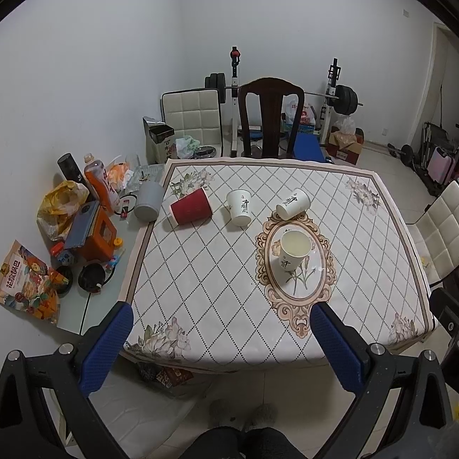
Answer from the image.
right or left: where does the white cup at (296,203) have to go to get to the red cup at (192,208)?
left
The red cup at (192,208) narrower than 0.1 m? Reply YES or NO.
YES
